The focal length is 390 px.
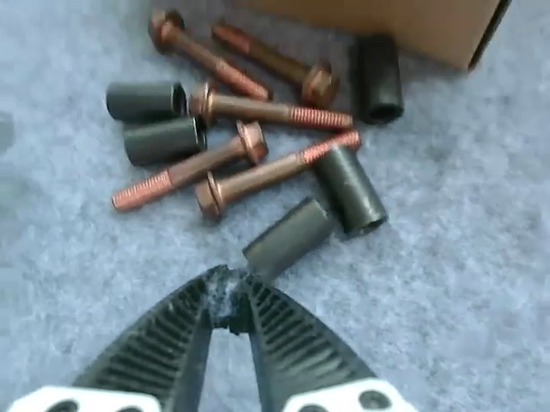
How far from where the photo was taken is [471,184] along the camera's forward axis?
0.157 m

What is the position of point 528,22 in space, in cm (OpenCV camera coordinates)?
(11.0, -8.2, 17.3)

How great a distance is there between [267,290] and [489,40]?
14.0 centimetres

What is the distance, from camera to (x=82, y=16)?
0.223 metres

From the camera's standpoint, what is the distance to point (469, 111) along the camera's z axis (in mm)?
166

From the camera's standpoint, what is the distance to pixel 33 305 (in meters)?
0.174

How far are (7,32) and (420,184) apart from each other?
251 millimetres

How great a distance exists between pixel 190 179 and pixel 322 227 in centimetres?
6.4

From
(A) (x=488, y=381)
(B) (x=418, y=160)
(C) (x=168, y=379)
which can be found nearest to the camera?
(C) (x=168, y=379)

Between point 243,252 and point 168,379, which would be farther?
point 243,252

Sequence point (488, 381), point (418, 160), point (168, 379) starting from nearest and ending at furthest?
point (168, 379)
point (488, 381)
point (418, 160)

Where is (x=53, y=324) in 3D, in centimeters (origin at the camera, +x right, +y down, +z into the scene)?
(-9.9, 5.2, 16.9)

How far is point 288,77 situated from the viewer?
7.20 inches

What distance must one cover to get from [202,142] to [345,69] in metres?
0.075

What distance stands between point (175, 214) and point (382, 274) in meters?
0.094

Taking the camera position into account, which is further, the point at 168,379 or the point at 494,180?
the point at 494,180

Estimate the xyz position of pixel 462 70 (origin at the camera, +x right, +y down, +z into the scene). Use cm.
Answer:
(8.0, -6.0, 17.2)

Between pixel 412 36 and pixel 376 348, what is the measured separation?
132 mm

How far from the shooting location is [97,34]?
0.711 feet

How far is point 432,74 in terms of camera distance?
17.4 centimetres

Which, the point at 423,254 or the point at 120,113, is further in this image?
the point at 120,113

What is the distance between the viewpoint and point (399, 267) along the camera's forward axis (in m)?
0.152

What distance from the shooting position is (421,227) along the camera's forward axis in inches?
6.10
